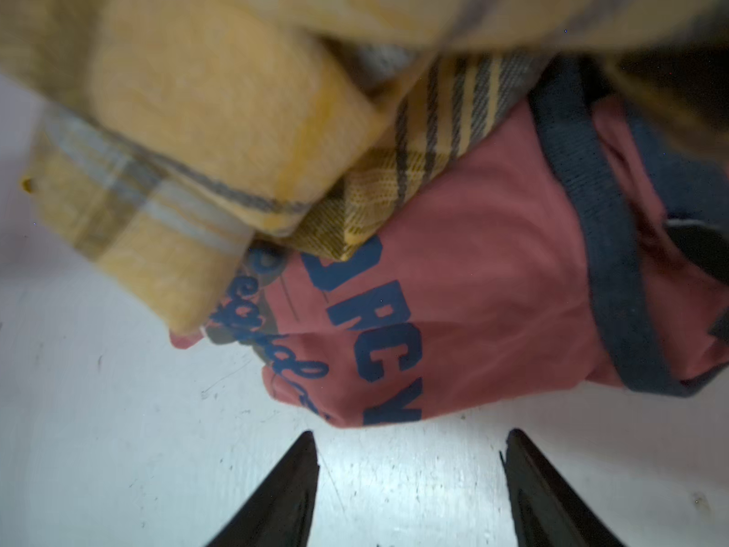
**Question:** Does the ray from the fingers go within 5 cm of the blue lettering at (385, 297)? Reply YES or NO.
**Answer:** YES.

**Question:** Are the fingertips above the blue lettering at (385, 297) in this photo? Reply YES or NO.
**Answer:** NO.

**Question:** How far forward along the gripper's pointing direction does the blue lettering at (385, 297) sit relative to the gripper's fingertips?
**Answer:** 31 mm.

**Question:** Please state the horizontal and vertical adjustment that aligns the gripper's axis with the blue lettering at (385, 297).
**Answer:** Left: 7 mm, up: 31 mm.

